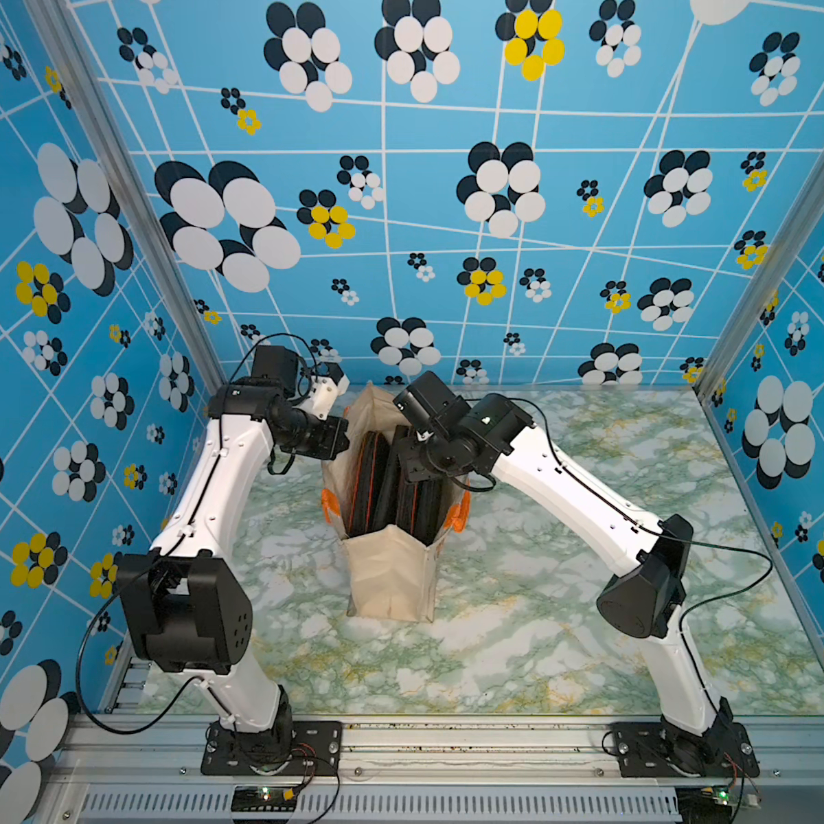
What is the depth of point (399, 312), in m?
1.114
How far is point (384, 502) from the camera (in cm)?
83.5
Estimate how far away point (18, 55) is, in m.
0.666
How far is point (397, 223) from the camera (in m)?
0.962
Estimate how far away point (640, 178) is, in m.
0.889
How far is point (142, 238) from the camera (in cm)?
93.0
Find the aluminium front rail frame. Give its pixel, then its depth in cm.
(145, 768), 73.7 cm
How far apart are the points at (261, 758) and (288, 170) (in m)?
0.922
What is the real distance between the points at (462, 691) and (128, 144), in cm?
104.9
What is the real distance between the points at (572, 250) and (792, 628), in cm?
78.3
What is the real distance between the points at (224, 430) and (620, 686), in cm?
71.9
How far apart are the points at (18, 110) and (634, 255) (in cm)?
100.4
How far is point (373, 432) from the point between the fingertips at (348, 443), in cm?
9.0
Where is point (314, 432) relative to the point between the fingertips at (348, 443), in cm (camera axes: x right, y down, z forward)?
-3.0, -1.9, -11.7
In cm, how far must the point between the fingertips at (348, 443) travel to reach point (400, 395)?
25.3
